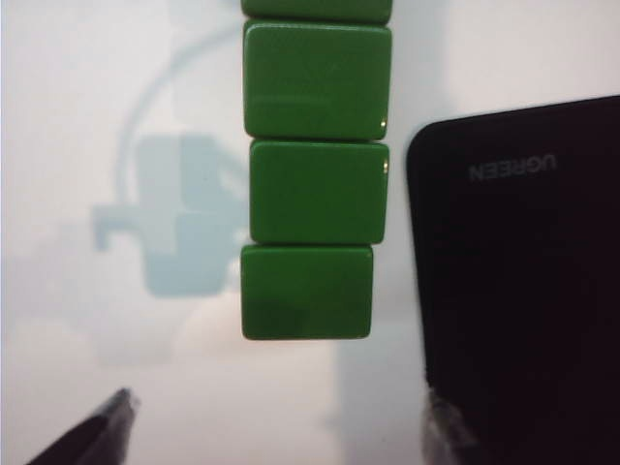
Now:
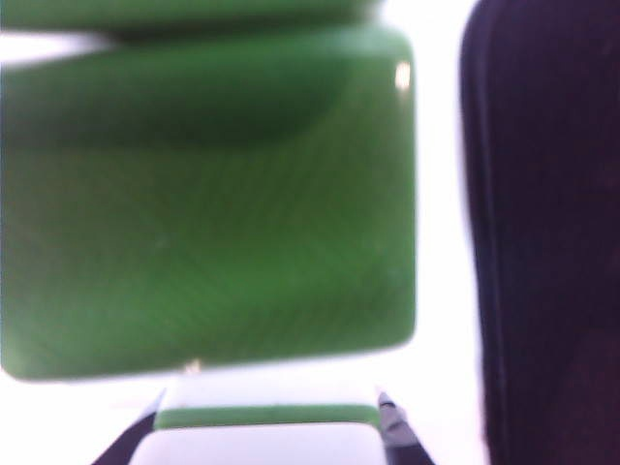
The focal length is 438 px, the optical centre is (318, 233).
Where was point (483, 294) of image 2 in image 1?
[421, 272]
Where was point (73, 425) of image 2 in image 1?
[186, 351]
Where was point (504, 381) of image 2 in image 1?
[434, 326]
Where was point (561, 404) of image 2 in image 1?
[466, 346]
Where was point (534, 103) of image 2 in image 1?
[438, 180]
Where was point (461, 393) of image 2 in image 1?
[412, 338]
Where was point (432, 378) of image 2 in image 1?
[397, 325]
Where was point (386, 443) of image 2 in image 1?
moved
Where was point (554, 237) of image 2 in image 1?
[452, 242]
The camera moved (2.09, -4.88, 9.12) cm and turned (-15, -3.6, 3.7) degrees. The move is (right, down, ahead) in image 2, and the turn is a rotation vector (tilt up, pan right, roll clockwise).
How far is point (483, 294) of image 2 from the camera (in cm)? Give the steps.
Same point in image 1: (421, 272)
Lens distortion: small
Without the rotation = (421, 272) rotated by (15, 3.6, -3.7) degrees = (451, 148)
Parallax in y = 148 - 294 = -146 px
Pixels from centre = 148 - 233 = -85 px
Depth = (focal length · move down - pixels from centre · move ahead) / parallax = (438 · (-4.88) - (-85) · 9.12) / (-146) = (-2137.44 - (-775.2)) / (-146) = -1362.24 / (-146) = 9.3 cm
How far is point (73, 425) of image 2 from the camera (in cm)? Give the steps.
Same point in image 1: (186, 351)
Lens distortion: small
Without the rotation = (186, 351) rotated by (15, 3.6, -3.7) degrees = (224, 240)
Parallax in y = 240 - 425 = -185 px
Pixels from centre = 240 - 233 = 7 px
Depth = (focal length · move down - pixels from centre · move ahead) / parallax = (438 · (-4.88) - 7 · 9.12) / (-185) = (-2137.44 - 63.84) / (-185) = -2201.28 / (-185) = 11.9 cm
